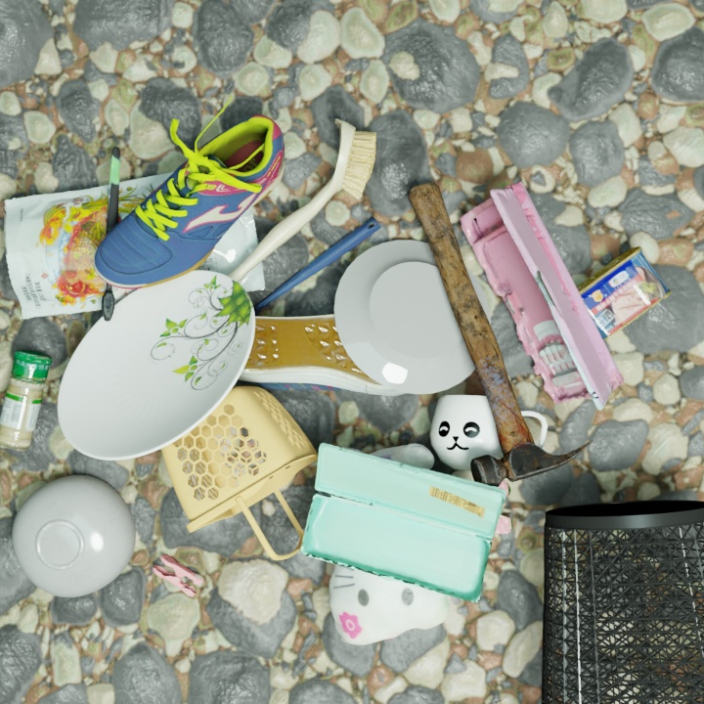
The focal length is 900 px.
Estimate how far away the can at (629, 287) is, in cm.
94.9
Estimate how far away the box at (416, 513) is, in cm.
89.0
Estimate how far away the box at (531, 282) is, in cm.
90.1
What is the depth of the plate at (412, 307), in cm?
94.6
